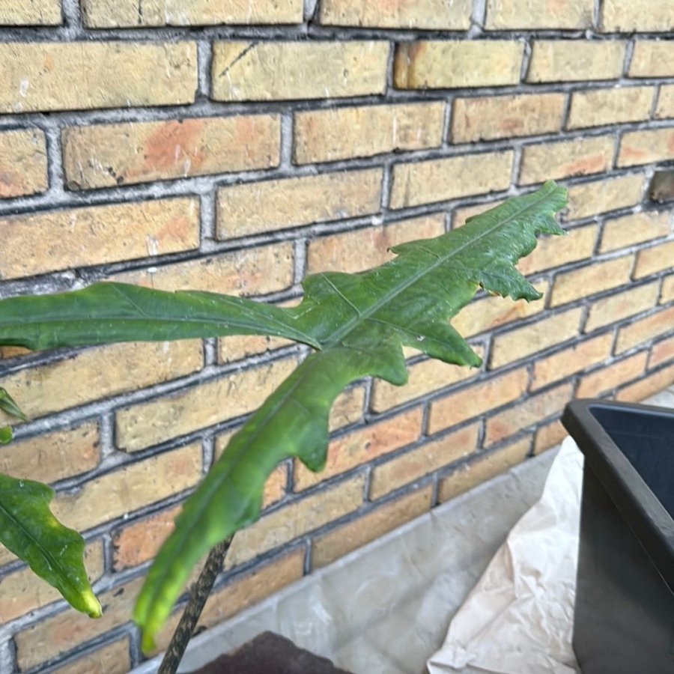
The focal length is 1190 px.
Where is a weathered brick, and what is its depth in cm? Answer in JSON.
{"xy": [168, 149], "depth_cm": 101.7}
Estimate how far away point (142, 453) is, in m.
1.109
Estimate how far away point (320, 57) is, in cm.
108.1
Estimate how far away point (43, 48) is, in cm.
92.5
